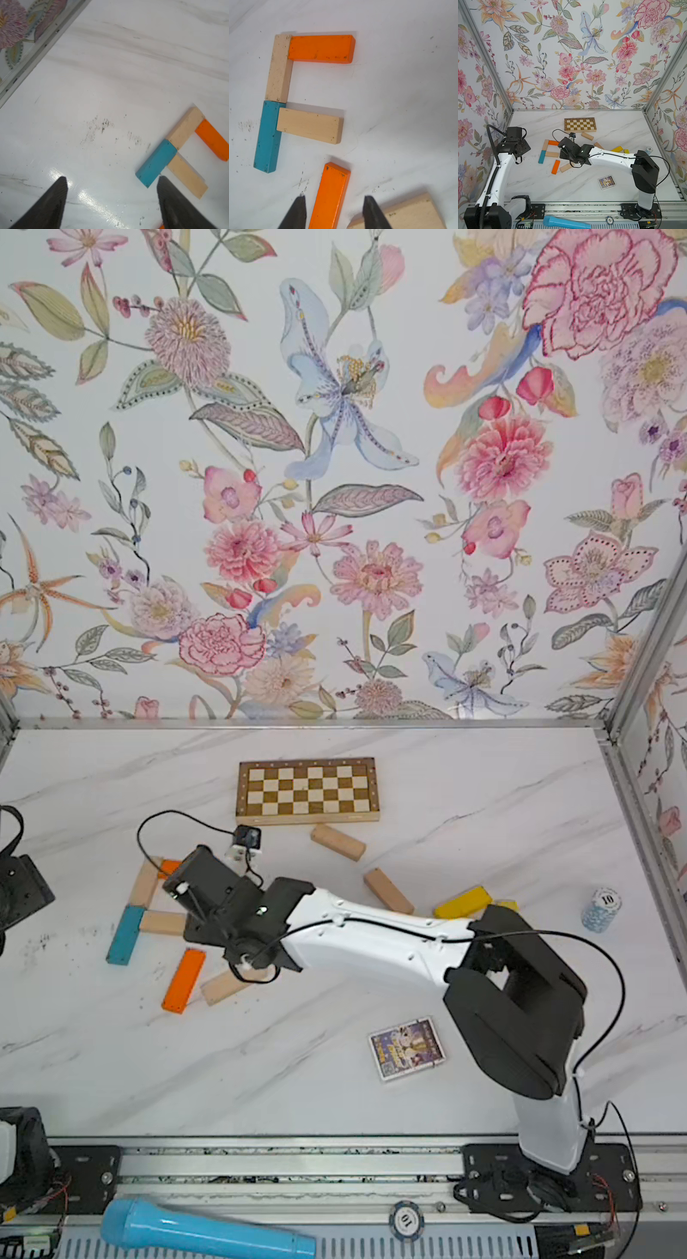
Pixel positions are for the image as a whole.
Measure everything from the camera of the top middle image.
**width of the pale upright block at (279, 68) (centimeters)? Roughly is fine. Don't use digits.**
three centimetres

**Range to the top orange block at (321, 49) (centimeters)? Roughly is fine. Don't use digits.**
twenty-two centimetres

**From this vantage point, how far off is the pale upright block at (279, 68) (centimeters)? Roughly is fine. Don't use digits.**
twenty-five centimetres

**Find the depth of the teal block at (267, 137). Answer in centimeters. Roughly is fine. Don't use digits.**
twenty-four centimetres

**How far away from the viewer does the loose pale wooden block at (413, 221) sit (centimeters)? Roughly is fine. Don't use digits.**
sixteen centimetres

